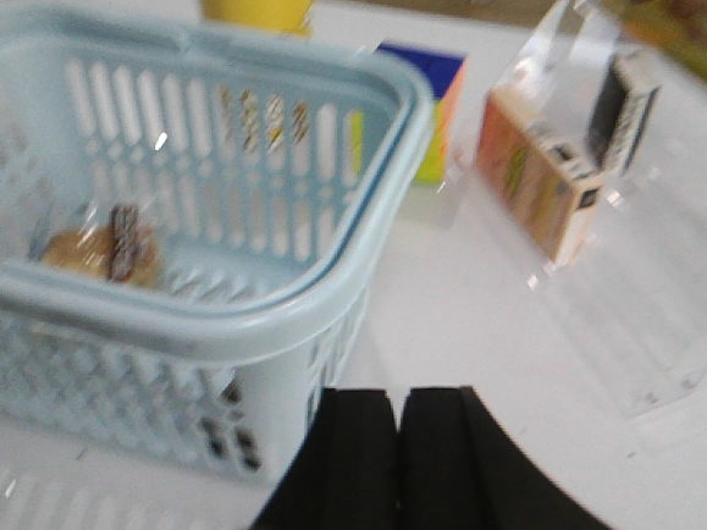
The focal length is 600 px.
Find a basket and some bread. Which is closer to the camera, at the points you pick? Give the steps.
Basket: at (244, 314), depth ≈ 22.8 cm
Bread: at (86, 252), depth ≈ 43.7 cm
Compare the depths: 22.8 < 43.7
Answer: basket
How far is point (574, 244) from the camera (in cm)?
49.8
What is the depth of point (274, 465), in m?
0.353
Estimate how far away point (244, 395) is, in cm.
28.9
